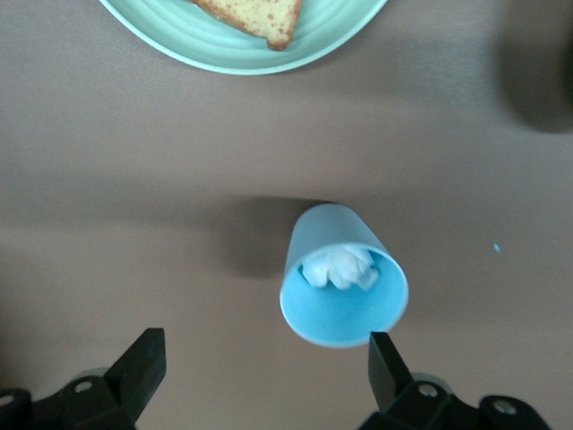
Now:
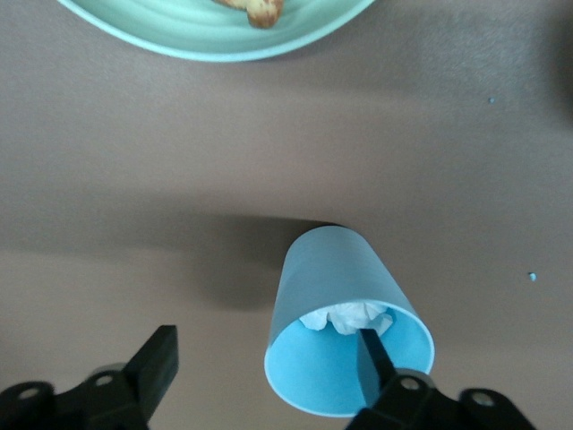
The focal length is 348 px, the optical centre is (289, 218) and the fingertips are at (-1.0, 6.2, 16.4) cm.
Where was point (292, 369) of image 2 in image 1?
[302, 313]
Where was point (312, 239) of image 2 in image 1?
[315, 213]
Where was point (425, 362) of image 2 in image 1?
[398, 303]
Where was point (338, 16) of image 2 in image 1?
[334, 41]
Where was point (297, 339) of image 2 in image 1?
[304, 294]
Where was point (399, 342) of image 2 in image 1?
[382, 293]
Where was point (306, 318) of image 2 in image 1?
[310, 275]
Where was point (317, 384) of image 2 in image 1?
[322, 325]
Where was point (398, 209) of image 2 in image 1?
[384, 190]
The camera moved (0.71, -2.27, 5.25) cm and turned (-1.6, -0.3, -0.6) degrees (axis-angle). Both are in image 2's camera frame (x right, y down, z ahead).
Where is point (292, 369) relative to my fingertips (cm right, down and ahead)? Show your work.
Match in image 1: (302, 313)
Lens distortion: small
With the camera's turn undone = (302, 313) rotated by (1.6, 0.3, 0.6) degrees = (303, 303)
Disparity in y = 303 − 369 = -66 px
Pixels from centre = 303 − 218 = 85 px
Depth = (focal length × move down − pixels from centre × move ahead) ÷ disparity = (348 × (-2.27) − 85 × 5.25) ÷ (-66) = (-789.96 − 446.25) ÷ (-66) = -1236.21 ÷ (-66) = 18.7 cm
Right of the camera = (x − centre x) × depth ÷ focal length = (292 − 289) × 18.7 ÷ 348 = 0.2 cm
Down from the camera = (y − centre y) × depth ÷ focal length = (369 − 218) × 18.7 ÷ 348 = 8.1 cm
Offset = (right, down, depth) − fingertips = (0.2, 8.1, 18.7) − (-1.0, 6.2, 16.4) = (1.2, 1.9, 2.3) cm
Between the fingers? no
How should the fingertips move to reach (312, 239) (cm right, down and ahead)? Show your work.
Match in image 1: (315, 213)
Lens distortion: small
With the camera's turn undone = (315, 213) rotated by (1.6, 0.3, 0.6) degrees = (317, 204)
Disparity in y = 204 − 239 = -35 px
Pixels from centre = 204 − 218 = -14 px
Depth = (focal length × move down − pixels from centre × move ahead) ÷ disparity = (348 × (-2.27) − (-14) × 5.25) ÷ (-35) = (-789.96 − (-73.5)) ÷ (-35) = -716.46 ÷ (-35) = 20.5 cm
Right of the camera = (x − centre x) × depth ÷ focal length = (312 − 289) × 20.5 ÷ 348 = 1.4 cm
Down from the camera = (y − centre y) × depth ÷ focal length = (239 − 218) × 20.5 ÷ 348 = 1.2 cm
Offset = (right, down, depth) − fingertips = (1.4, 1.2, 20.5) − (-1.0, 6.2, 16.4) = (2.4, -5.0, 4.1) cm
Between the fingers? no
